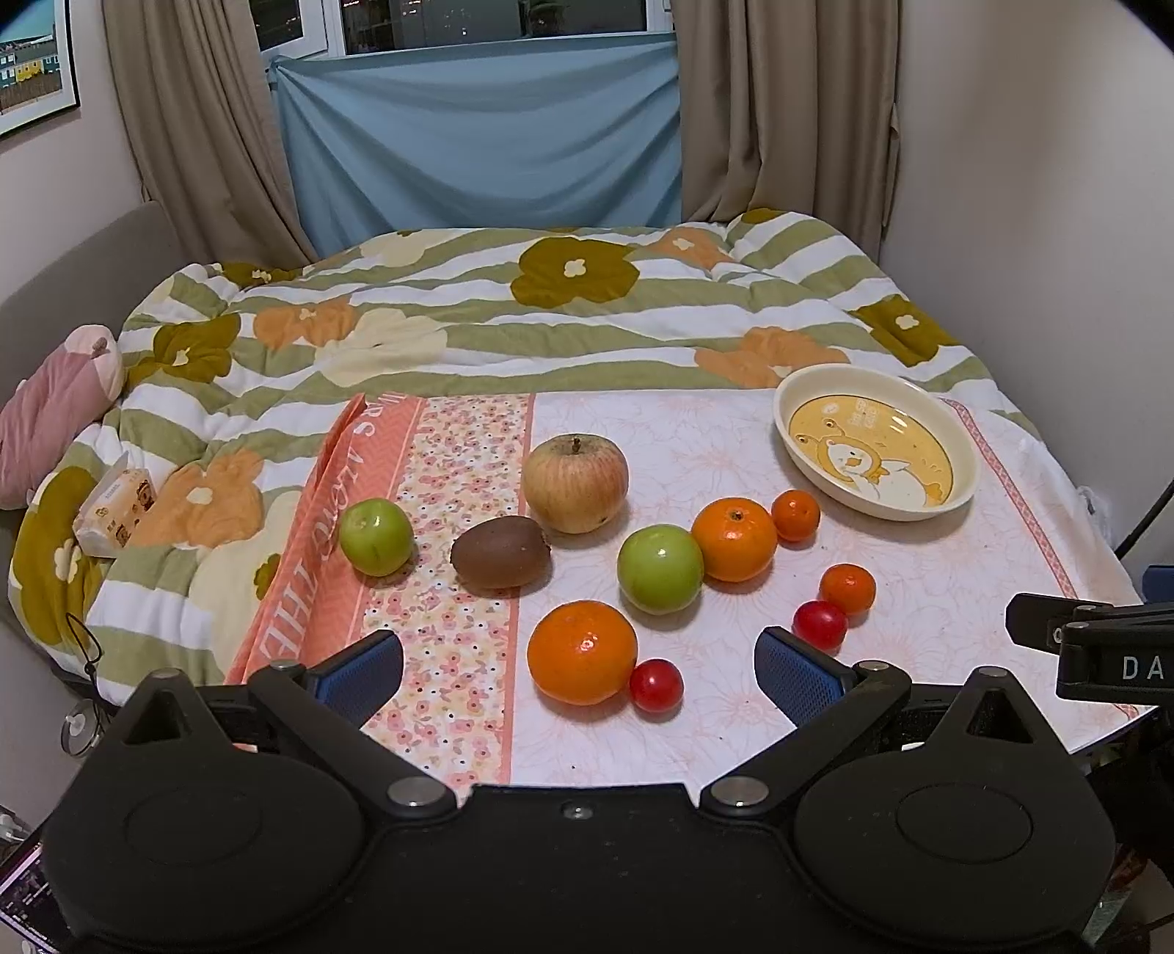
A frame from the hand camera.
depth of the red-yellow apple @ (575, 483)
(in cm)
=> ~35.4 cm
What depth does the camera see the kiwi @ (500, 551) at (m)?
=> ~0.348 m
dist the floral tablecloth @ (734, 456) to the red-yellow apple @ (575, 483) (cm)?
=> ~16.5 cm
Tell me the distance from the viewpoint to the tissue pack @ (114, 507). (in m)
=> ~0.589 m
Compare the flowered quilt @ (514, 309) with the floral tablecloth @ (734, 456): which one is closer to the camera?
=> the floral tablecloth
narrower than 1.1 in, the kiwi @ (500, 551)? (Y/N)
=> N
